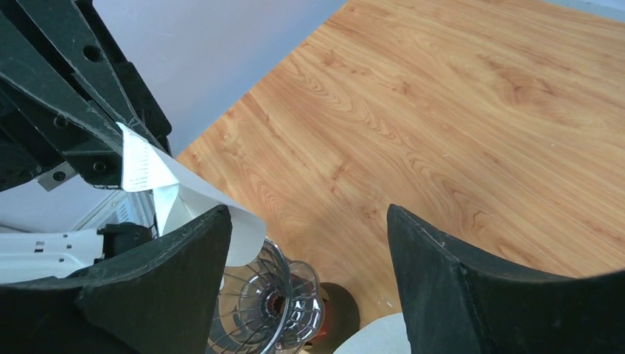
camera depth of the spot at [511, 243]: 36.9 centimeters
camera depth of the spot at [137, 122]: 14.5 centimeters
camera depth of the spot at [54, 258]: 38.6 centimeters
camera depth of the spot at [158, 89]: 64.5 centimeters
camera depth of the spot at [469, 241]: 38.8 centimeters
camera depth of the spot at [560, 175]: 37.9 centimeters
